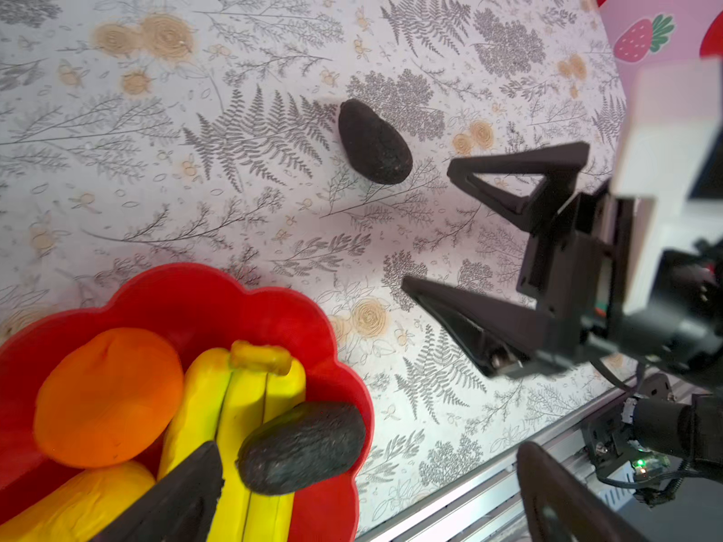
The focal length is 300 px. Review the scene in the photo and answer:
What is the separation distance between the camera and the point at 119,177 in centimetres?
26.4

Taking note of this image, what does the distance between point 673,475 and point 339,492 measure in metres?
0.399

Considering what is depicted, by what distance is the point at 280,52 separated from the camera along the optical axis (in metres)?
0.331

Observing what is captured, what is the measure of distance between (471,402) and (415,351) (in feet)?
0.291

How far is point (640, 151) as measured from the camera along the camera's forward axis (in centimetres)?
9.2

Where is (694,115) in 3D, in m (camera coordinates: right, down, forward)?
(0.095, -0.041, 0.084)

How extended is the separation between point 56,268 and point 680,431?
24.61 inches

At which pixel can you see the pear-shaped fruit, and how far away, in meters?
(77,504), 0.170 meters

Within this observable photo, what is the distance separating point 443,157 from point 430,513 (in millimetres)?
370

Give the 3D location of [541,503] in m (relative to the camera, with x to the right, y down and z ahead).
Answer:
(0.048, 0.057, 0.076)

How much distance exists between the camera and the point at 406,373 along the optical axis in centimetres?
31.4

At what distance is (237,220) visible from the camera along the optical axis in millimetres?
288

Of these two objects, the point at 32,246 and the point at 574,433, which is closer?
the point at 32,246

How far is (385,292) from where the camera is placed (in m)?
0.323

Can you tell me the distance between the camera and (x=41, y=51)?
0.262 meters

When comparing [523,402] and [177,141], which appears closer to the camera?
[177,141]

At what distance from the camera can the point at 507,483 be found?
1.076 feet

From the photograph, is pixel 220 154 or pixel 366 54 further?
pixel 366 54
